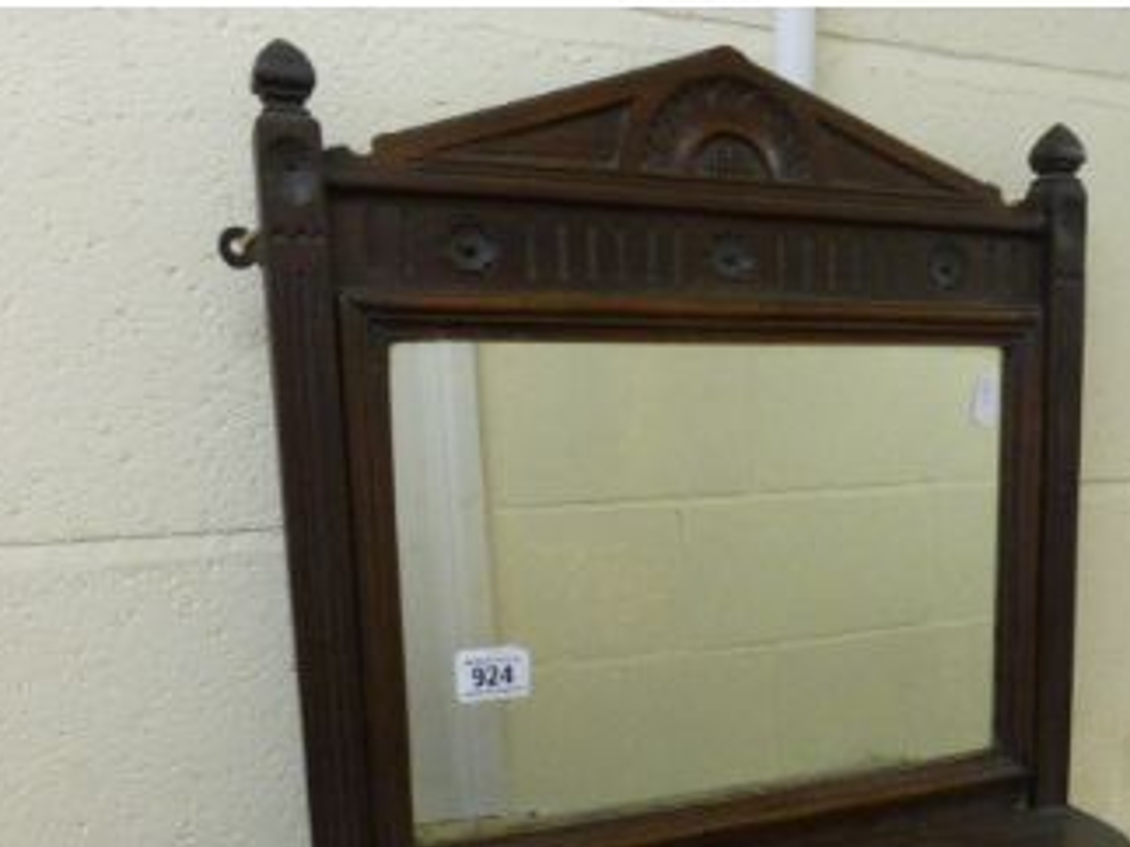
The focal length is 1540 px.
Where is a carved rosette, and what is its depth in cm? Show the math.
Pixel: (725, 134)
Edge pixels: (648, 124), (809, 148)
Size in pixels = √((809 - 648)² + (148 - 124)²) = 163 px
True size ≈ 9.1 cm
Distance = focal length · true size / size in pixels = 1540 · 9.1 / 163 = 86.0 cm
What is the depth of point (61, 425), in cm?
82.5
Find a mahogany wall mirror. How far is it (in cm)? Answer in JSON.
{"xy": [662, 579], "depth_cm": 90.8}
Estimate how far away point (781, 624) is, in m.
0.95
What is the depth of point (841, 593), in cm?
97.1
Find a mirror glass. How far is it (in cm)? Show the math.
Pixel: (687, 572)
Edge pixels: (407, 614), (995, 516)
Size in pixels = √((995 - 407)² + (614 - 516)²) = 596 px
True size ≈ 35.3 cm
Distance = focal length · true size / size in pixels = 1540 · 35.3 / 596 = 91.2 cm
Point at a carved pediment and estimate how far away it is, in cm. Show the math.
Pixel: (687, 134)
Edge pixels: (379, 141), (995, 190)
Size in pixels = √((995 - 379)² + (190 - 141)²) = 618 px
True size ≈ 34.2 cm
Distance = focal length · true size / size in pixels = 1540 · 34.2 / 618 = 85.2 cm
